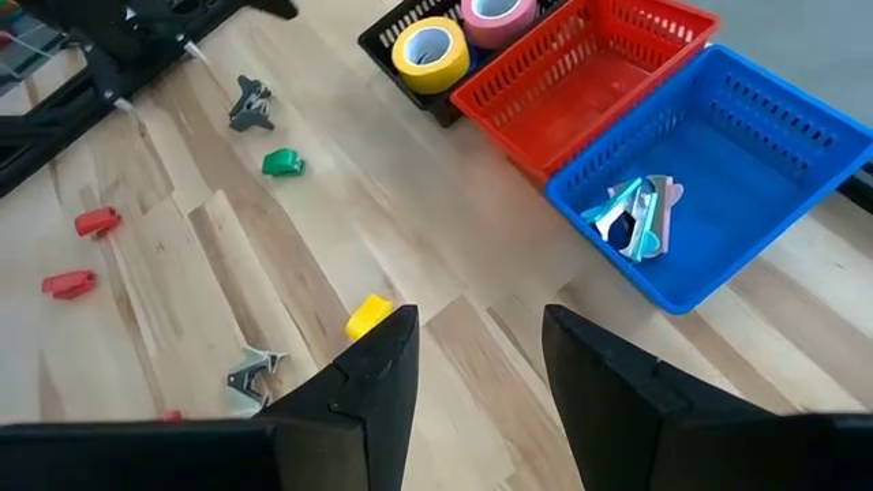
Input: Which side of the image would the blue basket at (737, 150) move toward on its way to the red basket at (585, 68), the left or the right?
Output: left
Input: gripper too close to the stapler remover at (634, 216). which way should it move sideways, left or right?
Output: left
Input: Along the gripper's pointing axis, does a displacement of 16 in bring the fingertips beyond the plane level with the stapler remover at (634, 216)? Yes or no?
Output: yes
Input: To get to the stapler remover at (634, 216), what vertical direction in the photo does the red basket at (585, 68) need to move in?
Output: down
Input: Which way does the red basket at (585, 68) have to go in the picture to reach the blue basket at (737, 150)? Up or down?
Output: down
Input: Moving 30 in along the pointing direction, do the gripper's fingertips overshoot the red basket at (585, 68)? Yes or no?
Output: yes
